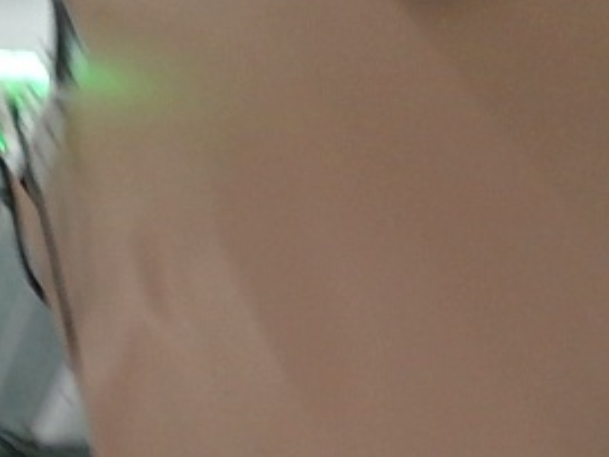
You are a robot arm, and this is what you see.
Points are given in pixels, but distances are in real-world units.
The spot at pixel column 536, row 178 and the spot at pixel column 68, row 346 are 631 mm apart.
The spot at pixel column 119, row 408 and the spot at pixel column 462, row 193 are 467 mm apart.
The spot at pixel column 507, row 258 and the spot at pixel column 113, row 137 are 508 mm apart.
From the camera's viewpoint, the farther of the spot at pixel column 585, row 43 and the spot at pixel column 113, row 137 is the spot at pixel column 113, row 137.
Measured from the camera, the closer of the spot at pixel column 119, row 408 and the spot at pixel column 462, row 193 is the spot at pixel column 462, row 193.
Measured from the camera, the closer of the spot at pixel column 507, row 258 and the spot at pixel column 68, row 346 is the spot at pixel column 507, row 258.
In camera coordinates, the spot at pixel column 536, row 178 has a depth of 459 mm.
